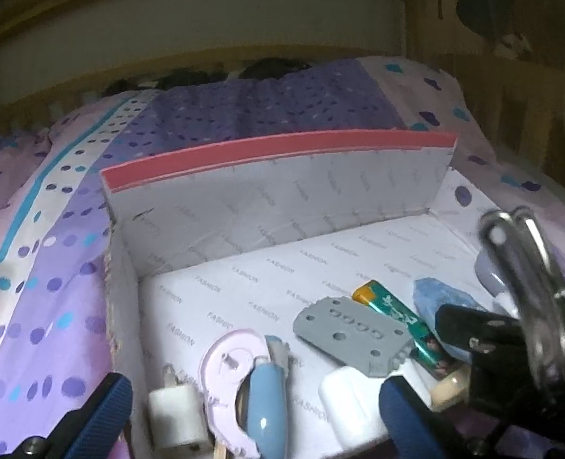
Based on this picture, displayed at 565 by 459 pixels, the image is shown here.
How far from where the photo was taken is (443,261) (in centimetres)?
23.7

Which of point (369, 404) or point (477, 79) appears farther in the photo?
point (477, 79)

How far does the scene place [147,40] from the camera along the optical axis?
1.033 meters

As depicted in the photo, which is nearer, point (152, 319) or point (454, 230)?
point (152, 319)

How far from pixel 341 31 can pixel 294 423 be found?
128.6 centimetres

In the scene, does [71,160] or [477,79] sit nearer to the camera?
[71,160]

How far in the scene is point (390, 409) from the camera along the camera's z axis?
0.093 metres

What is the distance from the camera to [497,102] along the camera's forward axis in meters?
0.663

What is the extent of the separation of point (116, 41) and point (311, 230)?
4.174 feet

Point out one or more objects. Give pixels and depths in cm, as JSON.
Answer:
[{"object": "open cardboard box", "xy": [267, 201], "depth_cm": 21.4}, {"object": "purple dotted quilt", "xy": [18, 264], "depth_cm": 20.6}]

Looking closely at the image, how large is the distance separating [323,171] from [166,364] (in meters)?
0.156

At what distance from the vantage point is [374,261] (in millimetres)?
235

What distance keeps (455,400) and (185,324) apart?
15.8 centimetres

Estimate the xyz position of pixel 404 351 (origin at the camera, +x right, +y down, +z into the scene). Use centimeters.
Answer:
(6.3, 5.9, 14.8)

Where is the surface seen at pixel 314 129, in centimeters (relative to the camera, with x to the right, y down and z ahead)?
(5.2, -16.3, 51.1)

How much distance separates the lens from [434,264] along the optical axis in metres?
0.233

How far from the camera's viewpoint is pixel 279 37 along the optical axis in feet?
3.528

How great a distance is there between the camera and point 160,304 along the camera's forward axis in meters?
0.193
